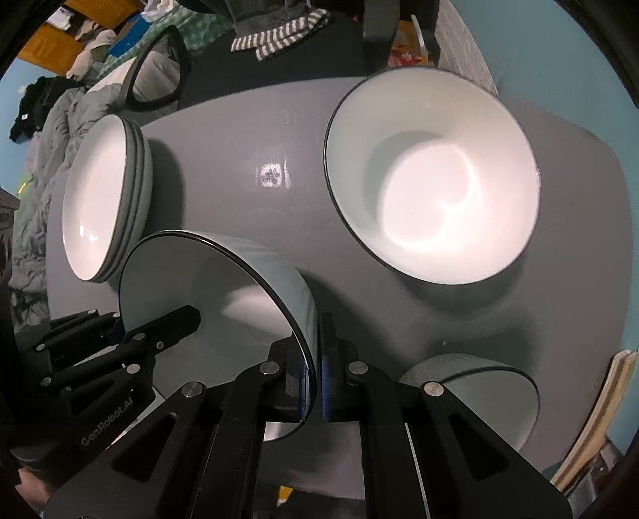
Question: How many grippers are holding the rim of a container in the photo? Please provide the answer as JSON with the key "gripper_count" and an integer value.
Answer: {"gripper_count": 1}

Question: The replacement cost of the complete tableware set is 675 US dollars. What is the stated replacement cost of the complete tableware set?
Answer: The stated replacement cost is 675 US dollars.

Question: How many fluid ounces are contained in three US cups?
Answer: Three US cups contain 24 US fluid ounces.

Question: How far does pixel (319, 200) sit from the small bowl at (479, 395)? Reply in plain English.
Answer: About 14.9 centimeters.

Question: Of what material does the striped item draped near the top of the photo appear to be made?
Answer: It appears to be made of fabric.

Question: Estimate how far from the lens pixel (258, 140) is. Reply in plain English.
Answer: It's about 17.3 centimeters away.

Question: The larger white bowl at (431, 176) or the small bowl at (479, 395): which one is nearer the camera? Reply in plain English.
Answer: The small bowl.

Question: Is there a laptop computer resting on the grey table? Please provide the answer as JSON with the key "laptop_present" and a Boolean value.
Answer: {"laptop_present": false}

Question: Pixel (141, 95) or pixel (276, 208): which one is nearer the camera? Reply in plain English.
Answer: Pixel (276, 208).

